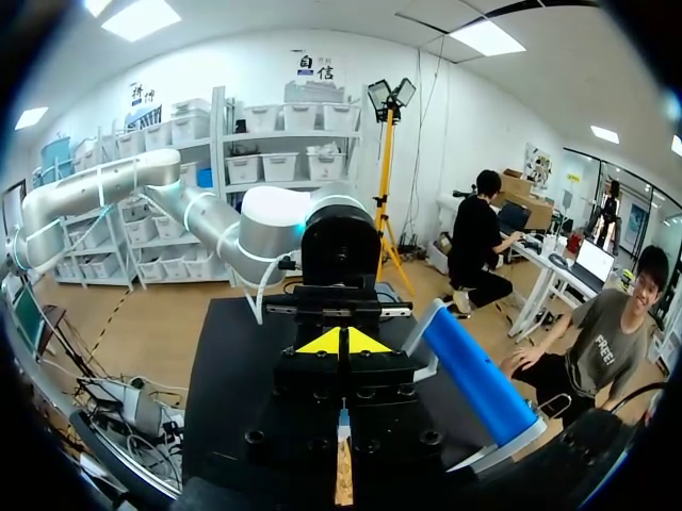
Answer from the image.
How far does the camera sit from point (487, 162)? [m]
~2.675 m

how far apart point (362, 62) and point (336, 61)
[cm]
~29.0 cm

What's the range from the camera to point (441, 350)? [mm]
~321 mm

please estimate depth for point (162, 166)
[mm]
~371 mm

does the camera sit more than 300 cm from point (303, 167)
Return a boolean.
False

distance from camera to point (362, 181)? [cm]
~235.6 cm

